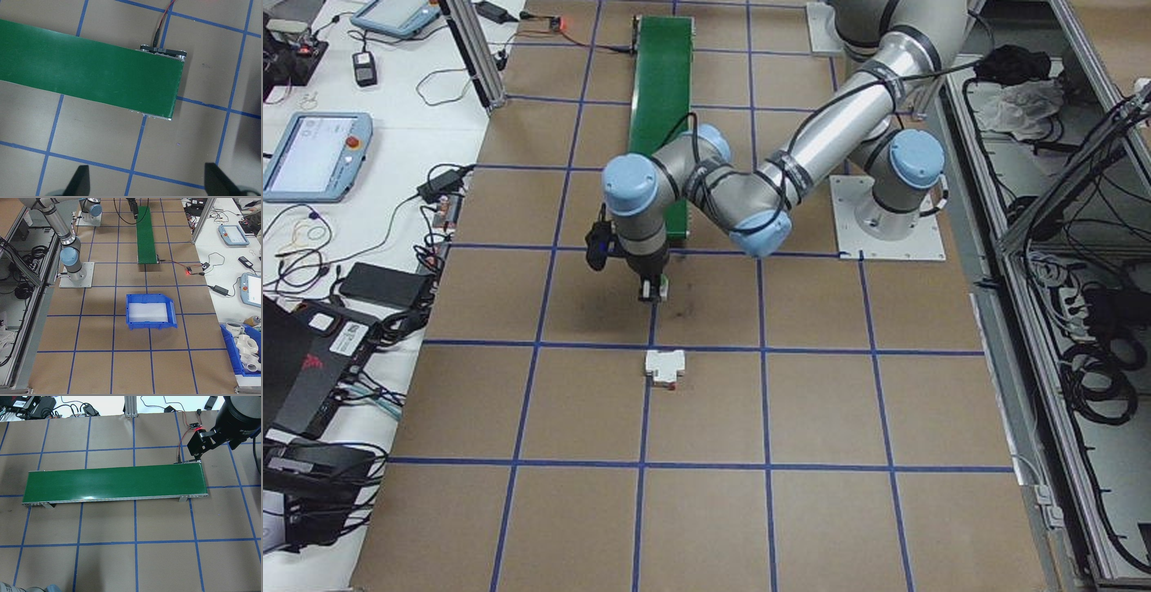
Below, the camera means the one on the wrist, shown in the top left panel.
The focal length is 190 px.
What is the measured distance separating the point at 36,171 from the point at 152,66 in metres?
0.432

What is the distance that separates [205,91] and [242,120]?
5.51 inches

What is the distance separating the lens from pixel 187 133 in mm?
550

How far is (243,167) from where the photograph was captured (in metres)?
0.557

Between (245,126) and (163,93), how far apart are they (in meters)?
0.288

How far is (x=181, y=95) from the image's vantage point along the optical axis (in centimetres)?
55.1

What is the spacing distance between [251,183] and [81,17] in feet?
2.295

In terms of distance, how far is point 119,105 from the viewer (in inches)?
18.37

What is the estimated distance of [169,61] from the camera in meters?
0.474

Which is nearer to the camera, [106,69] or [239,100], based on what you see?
[106,69]

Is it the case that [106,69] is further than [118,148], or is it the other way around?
[118,148]

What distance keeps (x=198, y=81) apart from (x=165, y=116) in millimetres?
168

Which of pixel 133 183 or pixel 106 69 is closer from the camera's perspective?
pixel 106 69

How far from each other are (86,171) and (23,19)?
555 mm

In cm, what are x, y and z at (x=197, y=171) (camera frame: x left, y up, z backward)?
(-19.0, -21.5, -55.0)

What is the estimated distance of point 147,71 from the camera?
1.549 feet

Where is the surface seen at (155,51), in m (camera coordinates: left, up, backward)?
(-0.060, 0.120, -0.495)

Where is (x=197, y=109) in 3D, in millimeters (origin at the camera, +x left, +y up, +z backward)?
(-193, -34, -553)

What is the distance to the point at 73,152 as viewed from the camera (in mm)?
534

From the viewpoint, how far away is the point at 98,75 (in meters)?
0.467

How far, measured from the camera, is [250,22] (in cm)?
56.5
